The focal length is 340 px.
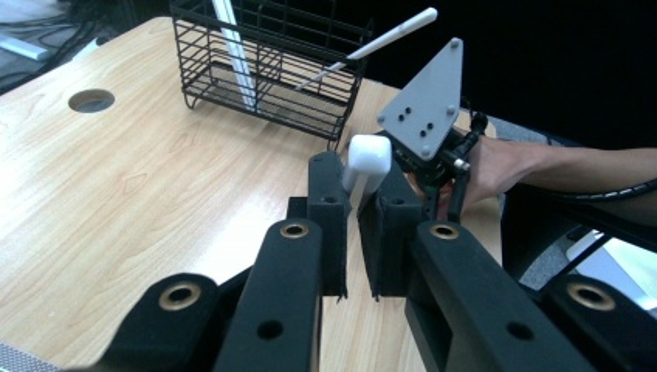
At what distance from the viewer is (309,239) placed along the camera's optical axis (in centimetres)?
7.2

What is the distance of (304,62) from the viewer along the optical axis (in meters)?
0.549

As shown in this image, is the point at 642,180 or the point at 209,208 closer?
the point at 209,208

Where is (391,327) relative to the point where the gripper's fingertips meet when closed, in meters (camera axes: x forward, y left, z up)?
(0.175, -0.044, -0.119)

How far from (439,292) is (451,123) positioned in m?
0.206

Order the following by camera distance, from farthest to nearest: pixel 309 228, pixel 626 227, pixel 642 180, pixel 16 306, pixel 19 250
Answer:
pixel 626 227 → pixel 642 180 → pixel 19 250 → pixel 16 306 → pixel 309 228

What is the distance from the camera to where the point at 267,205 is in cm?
35.2

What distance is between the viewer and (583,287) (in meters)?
0.061

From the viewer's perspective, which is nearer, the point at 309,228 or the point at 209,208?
the point at 309,228

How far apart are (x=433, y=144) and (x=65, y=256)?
31.5cm

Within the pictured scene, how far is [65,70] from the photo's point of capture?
17.58 inches

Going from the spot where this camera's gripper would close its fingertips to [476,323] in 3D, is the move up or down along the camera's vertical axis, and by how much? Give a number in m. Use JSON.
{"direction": "down", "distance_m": 0.019}

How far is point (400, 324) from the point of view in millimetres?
290

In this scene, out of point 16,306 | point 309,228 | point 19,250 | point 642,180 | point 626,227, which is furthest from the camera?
point 626,227

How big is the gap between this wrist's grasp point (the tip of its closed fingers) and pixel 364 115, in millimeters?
390

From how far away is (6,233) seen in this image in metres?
0.286

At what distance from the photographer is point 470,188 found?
1.079 ft

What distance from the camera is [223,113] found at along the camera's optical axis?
0.439 m

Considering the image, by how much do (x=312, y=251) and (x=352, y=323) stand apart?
0.788 feet

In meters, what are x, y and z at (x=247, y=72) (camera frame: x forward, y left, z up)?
(0.393, 0.095, 0.134)

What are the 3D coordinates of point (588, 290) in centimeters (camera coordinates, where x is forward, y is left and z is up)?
(6.1, -4.7, -1.9)

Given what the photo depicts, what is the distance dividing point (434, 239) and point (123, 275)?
289 mm

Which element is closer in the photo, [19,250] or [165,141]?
[19,250]

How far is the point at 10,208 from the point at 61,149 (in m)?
0.081

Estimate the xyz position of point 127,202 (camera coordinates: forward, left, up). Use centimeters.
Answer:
(32.6, 19.6, -1.6)

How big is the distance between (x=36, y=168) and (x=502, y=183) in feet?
1.534

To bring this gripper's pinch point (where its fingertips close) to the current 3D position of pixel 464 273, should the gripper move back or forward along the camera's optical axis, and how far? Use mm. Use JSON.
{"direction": "back", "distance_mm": 50}
